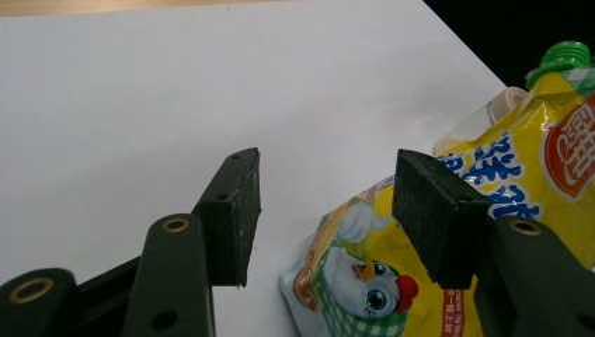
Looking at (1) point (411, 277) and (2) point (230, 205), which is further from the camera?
(1) point (411, 277)

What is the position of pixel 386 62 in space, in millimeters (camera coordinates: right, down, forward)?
(123, -147, 419)

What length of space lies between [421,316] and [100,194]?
20.0 centimetres

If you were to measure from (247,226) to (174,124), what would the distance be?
184 mm

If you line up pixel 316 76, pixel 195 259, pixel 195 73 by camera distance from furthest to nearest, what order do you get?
pixel 316 76 > pixel 195 73 > pixel 195 259

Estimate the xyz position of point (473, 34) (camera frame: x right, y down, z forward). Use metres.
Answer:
(0.475, -0.363, 0.816)

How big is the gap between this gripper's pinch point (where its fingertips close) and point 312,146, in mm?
181

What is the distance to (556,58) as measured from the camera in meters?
0.137

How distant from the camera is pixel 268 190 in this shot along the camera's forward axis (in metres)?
0.249

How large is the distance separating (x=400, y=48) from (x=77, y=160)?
43.1cm

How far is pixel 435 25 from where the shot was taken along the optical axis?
54.2 centimetres

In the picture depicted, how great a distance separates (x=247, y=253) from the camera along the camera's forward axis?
9.1 centimetres

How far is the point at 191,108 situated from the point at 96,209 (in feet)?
0.359

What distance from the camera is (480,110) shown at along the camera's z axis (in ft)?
1.027

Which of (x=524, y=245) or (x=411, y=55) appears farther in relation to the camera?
(x=411, y=55)

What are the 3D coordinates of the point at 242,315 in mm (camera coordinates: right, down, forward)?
(-36, 94, 195)

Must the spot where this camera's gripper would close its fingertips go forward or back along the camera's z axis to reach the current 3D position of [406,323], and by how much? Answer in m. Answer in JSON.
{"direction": "forward", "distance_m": 0.018}

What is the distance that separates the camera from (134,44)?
0.890 feet

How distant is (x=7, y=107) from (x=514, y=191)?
29.6cm

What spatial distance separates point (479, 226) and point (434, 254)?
0.014 metres

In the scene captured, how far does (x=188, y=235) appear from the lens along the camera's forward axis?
6.8 cm

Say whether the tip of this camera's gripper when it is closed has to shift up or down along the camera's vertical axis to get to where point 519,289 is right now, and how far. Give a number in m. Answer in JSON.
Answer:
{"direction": "down", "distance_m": 0.020}

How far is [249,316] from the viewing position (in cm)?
19.7

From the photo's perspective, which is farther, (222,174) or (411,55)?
(411,55)

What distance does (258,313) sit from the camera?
0.199m

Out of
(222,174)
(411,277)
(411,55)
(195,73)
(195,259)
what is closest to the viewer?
(195,259)

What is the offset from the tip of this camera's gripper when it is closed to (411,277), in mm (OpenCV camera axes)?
(40, 45, 20)
